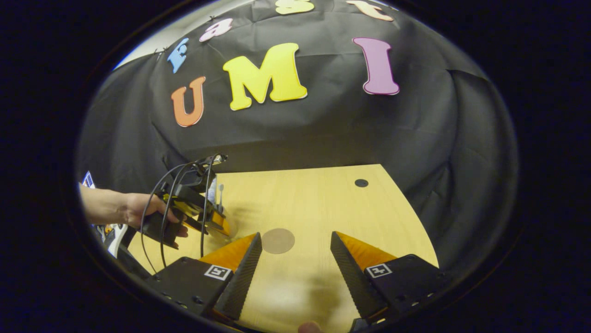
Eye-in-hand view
Which object has the greater depth, pixel (285, 182) or pixel (332, 200)? Pixel (285, 182).
Which is at less depth: pixel (360, 73) or pixel (303, 157)? Pixel (360, 73).
Measure pixel (285, 182) to pixel (262, 72), straight line. In millimetres, please. Around 546 millimetres.
